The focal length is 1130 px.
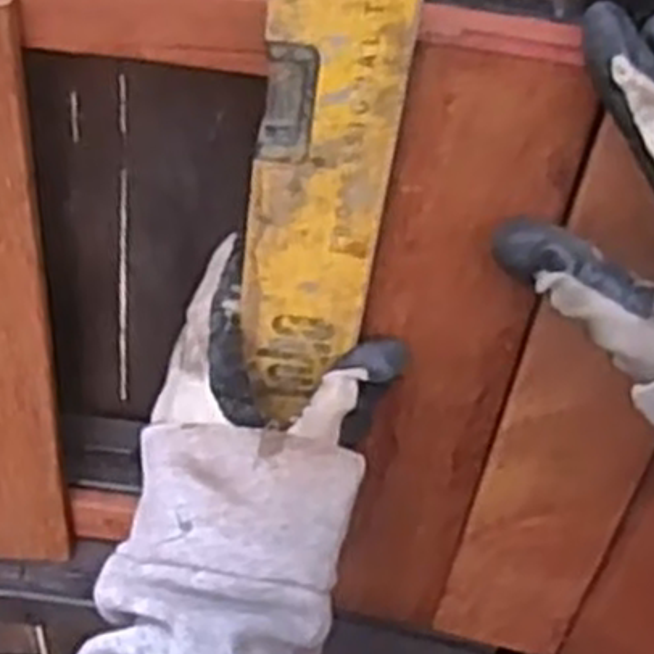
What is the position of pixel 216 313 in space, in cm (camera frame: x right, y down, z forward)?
(-4.5, -0.6, 45.5)

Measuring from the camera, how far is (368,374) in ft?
1.511

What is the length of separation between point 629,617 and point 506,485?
10.7 centimetres

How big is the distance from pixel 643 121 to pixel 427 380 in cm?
16.3

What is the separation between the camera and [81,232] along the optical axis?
540 mm

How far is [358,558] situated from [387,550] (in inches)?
0.73

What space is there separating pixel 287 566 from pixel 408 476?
109 mm

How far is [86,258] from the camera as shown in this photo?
0.551 meters

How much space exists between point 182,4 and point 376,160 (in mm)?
87

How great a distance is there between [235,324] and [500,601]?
220 mm

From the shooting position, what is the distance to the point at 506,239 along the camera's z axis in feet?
1.379

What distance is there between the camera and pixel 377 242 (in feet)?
1.420

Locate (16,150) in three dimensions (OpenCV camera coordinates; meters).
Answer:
(-0.118, -0.067, 0.421)

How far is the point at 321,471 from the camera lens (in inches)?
17.43

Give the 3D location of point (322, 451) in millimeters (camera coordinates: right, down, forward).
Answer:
(-2, 49, 444)

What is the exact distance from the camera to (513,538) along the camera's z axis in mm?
547

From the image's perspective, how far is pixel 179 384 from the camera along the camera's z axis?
0.457 meters

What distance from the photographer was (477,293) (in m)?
0.453
